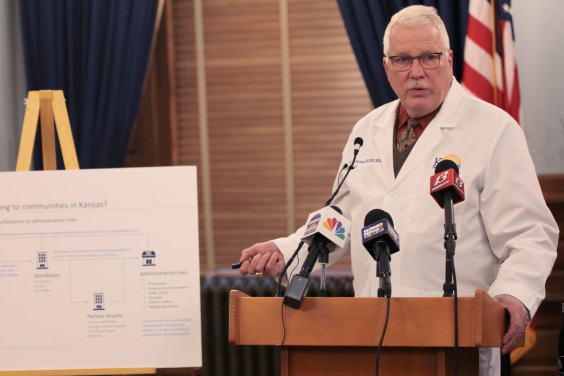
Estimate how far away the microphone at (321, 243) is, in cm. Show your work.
Edges: (330, 206), (299, 308)
Actual size parallel to the image plane: about 20.8 cm
Size in pixels = sqrt((330 - 299)^2 + (308 - 206)^2) = 107 px
Focal length: about 2020 px
Distance = focal length * actual size / size in pixels = 2020 * 20.8 / 107 = 392.7 cm
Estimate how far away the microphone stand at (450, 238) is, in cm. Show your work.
Edges: (450, 194), (449, 296)
Actual size parallel to the image plane: about 19.9 cm
Size in pixels = sqrt((450 - 449)^2 + (296 - 194)^2) = 102 px
Distance = focal length * actual size / size in pixels = 2020 * 19.9 / 102 = 394.1 cm
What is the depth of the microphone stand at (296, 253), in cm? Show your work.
Edges: (363, 139), (276, 294)
Actual size parallel to the image plane: about 35.3 cm
Size in pixels = sqrt((363 - 276)^2 + (294 - 139)^2) = 178 px
Distance = focal length * actual size / size in pixels = 2020 * 35.3 / 178 = 400.6 cm
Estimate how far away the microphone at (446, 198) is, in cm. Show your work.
Edges: (447, 159), (447, 296)
Actual size parallel to the image plane: about 26.6 cm
Size in pixels = 296 - 159 = 137 px
Distance = focal length * actual size / size in pixels = 2020 * 26.6 / 137 = 392.2 cm
